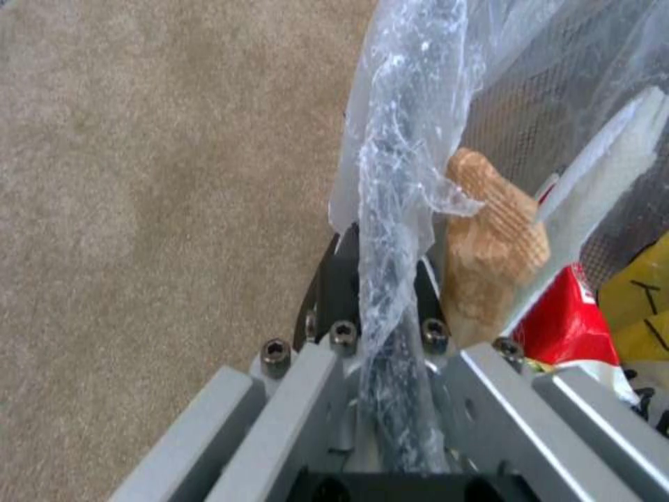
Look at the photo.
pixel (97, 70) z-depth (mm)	405
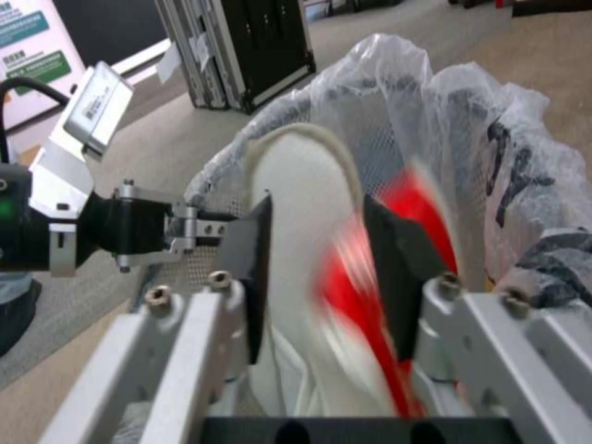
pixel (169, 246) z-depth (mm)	183
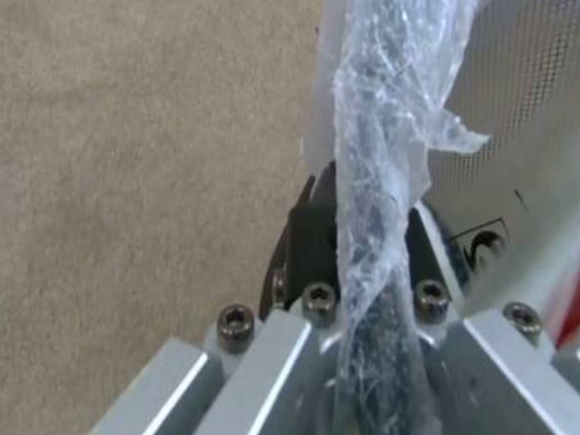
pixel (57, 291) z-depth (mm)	356
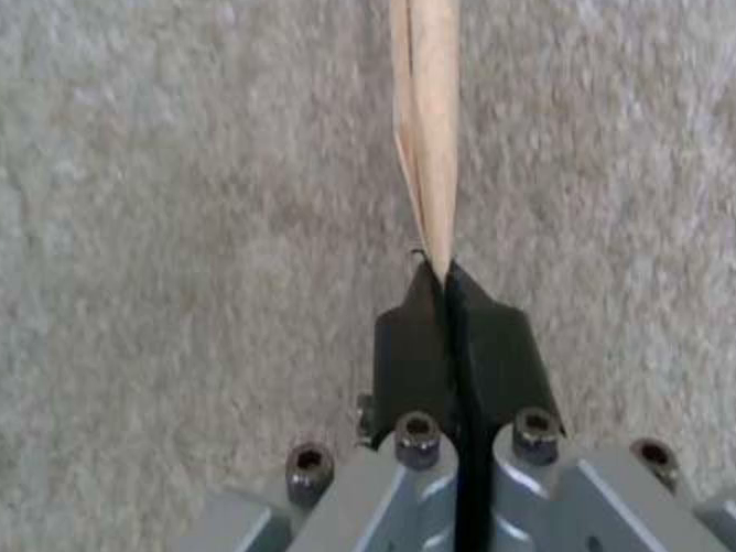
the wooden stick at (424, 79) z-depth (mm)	131
